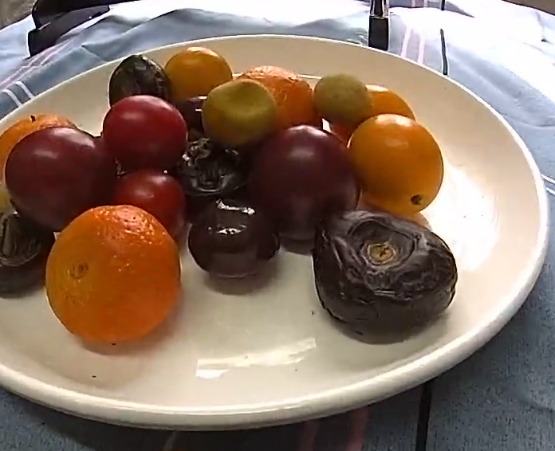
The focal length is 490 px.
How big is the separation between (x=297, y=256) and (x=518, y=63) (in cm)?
33.8

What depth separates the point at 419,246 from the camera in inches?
5.69

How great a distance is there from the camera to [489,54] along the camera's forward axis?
1.296ft

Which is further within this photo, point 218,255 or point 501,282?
point 218,255

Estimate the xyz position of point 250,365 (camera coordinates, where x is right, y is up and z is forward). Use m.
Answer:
(-0.008, -0.041, 0.142)

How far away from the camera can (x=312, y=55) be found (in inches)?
11.07

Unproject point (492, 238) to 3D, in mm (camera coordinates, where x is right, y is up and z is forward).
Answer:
(77, 0, 166)

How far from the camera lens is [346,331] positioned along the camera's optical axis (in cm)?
15.1

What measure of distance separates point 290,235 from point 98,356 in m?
0.077

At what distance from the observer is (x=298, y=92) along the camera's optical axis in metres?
0.199

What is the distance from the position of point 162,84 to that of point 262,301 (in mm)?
137

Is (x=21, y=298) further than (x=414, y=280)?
Yes

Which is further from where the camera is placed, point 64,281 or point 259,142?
point 259,142

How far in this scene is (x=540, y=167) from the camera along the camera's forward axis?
0.251m

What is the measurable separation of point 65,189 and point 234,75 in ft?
0.518

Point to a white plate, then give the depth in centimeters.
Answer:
(253, 382), 13.5 centimeters

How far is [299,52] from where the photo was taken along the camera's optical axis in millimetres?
284

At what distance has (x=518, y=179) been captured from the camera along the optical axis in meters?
0.180
